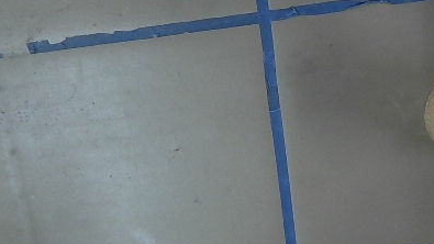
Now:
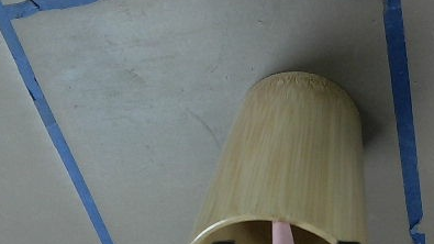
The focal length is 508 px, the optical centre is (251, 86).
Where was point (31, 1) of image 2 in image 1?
[293, 8]
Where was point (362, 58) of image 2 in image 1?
out of view
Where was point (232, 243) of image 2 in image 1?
on the gripper
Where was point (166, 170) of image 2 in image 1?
[360, 151]
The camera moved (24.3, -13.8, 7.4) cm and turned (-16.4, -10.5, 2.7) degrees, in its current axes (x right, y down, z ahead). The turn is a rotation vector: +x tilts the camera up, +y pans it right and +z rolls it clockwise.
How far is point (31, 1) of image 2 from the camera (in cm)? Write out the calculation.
Same point in image 1: (293, 8)
Lens distortion: small
With the camera's turn undone = (293, 8) rotated by (16.4, 10.5, -2.7) degrees = (391, -163)
Parallax in x = 391 - 31 = 360 px
Pixels from centre = 391 - 251 = 140 px
Depth = (focal length * move right - pixels from centre * move ahead) / parallax = (508 * 24.3 - 140 * 7.4) / 360 = (12344.4 - 1036) / 360 = 11308.4 / 360 = 31.4 cm
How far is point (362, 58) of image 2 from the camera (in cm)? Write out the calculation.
Same point in image 1: out of view, so can't triangulate
Estimated depth ~ 29.6 cm
